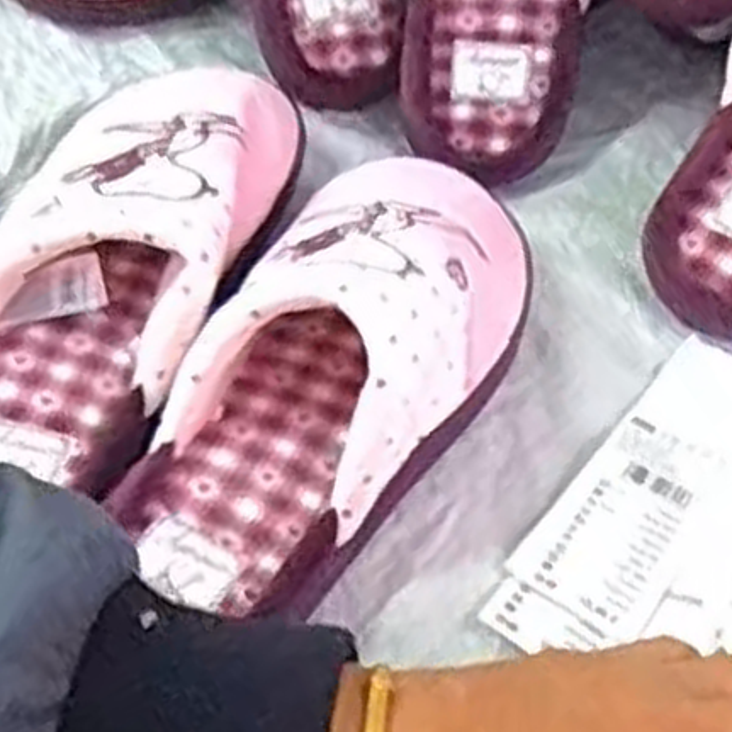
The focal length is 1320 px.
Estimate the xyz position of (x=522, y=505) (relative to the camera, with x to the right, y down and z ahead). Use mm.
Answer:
(56, 50, 477)

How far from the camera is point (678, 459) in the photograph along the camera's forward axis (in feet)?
1.60

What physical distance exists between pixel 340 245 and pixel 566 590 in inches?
5.55

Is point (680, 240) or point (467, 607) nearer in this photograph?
point (467, 607)

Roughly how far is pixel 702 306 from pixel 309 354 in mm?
158

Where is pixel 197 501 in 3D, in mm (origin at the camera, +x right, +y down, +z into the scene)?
(-56, 45, 446)

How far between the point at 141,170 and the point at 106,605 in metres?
0.22

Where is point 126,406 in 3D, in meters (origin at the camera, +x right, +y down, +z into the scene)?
(-0.085, 0.014, 0.473)

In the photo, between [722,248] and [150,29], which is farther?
[150,29]

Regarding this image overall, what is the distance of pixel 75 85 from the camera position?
0.61m

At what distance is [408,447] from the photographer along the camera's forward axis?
0.46 meters

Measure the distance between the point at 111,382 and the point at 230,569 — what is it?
0.09 m

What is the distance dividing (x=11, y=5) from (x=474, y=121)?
0.796ft

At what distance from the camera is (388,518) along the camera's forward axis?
1.547ft

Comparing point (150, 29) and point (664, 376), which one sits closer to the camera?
point (664, 376)

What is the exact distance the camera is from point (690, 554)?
463 millimetres

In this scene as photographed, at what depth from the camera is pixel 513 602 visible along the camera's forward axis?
0.45 m

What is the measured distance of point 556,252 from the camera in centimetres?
55.5

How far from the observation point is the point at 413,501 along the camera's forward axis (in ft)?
1.56

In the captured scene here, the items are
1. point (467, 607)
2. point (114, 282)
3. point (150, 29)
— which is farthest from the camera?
point (150, 29)

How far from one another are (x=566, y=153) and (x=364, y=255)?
0.18m

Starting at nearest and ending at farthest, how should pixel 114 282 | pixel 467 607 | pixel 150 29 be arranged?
pixel 467 607, pixel 114 282, pixel 150 29

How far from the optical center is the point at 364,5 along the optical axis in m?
0.59
